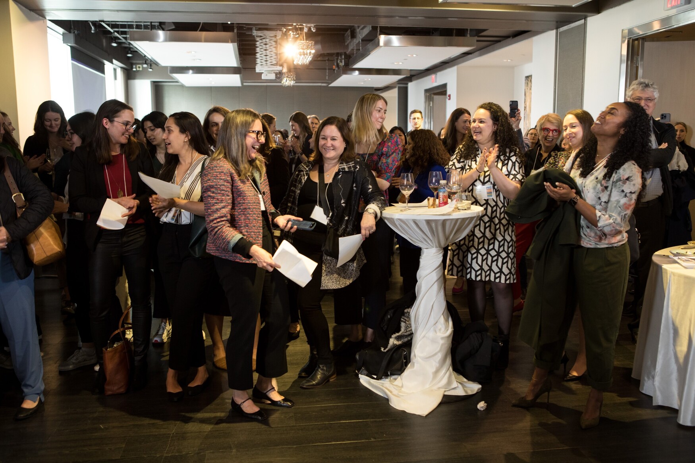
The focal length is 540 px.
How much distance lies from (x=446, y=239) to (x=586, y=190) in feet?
2.42

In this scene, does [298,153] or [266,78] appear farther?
[266,78]

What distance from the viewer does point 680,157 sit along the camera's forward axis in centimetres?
446

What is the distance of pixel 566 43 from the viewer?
7.18m

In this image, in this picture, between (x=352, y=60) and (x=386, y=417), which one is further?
(x=352, y=60)

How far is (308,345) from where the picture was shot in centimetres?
392

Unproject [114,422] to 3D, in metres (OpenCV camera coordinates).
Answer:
(-1.19, 0.98, 2.76)

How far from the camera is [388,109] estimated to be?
1850 cm

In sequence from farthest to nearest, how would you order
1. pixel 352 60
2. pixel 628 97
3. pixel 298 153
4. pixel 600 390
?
1. pixel 352 60
2. pixel 298 153
3. pixel 628 97
4. pixel 600 390

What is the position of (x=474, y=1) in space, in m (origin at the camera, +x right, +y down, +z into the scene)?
(1.32, -2.39, 5.59)

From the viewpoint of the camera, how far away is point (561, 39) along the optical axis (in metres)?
7.30

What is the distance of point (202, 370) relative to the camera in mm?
3139

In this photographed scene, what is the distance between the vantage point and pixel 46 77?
677cm

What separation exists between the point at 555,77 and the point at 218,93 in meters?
11.2

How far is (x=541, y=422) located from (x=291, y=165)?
3.83 metres

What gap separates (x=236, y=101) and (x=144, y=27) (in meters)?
6.71

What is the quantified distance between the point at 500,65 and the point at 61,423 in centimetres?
1146

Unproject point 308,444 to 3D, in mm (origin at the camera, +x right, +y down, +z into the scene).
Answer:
(-182, 999, 2529)

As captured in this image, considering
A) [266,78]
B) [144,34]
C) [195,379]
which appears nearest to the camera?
[195,379]

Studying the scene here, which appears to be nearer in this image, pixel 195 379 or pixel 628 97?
pixel 195 379

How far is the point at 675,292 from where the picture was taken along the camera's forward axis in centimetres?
271

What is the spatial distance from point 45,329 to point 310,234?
2.60 m

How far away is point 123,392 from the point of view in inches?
121
